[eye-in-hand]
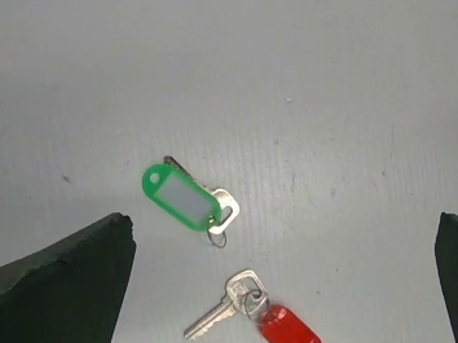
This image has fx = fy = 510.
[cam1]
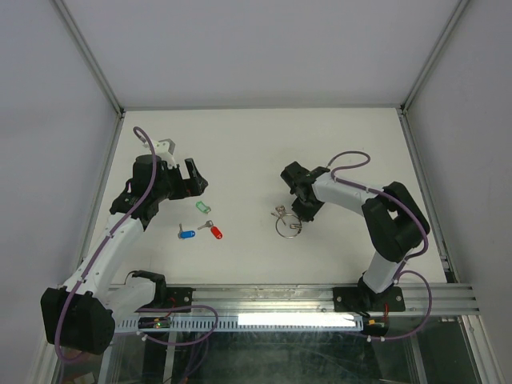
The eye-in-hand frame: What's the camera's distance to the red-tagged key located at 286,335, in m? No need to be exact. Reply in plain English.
The camera is 0.30 meters from the red-tagged key located at 286,335.
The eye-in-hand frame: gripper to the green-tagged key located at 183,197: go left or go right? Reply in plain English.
Easy: left.
